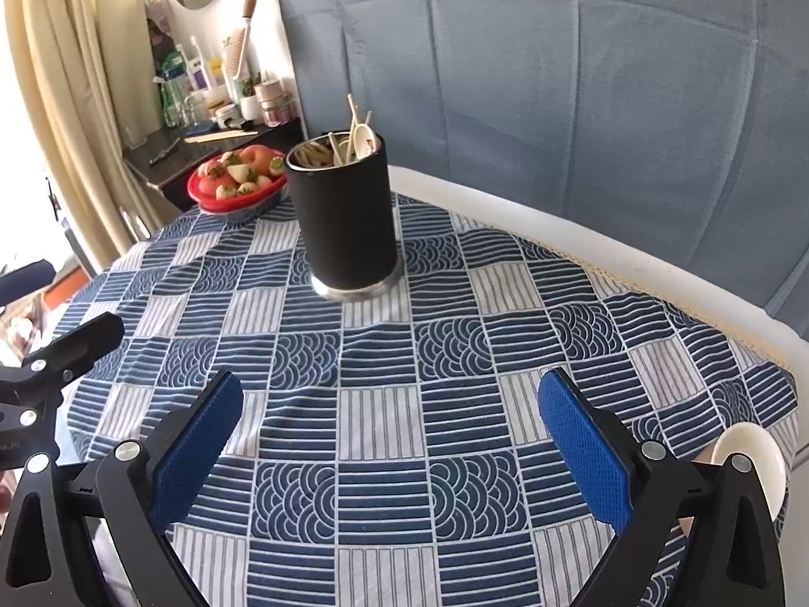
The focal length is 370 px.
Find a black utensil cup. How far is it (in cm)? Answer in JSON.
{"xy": [344, 210], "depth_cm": 35.4}
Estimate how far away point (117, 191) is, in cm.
96.0
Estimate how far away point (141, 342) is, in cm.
39.9
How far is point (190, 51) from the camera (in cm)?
87.7
